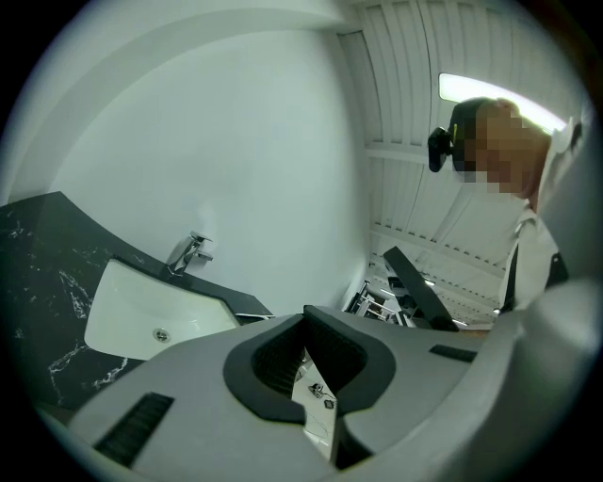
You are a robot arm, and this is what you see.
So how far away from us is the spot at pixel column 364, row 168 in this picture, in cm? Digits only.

158.2

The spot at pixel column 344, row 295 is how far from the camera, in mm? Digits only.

2898

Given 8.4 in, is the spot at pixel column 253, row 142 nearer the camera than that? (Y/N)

N

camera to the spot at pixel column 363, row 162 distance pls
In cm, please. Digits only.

151.0

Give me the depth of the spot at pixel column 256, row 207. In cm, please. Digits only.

65.9

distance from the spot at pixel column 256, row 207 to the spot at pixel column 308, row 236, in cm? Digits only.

52.9

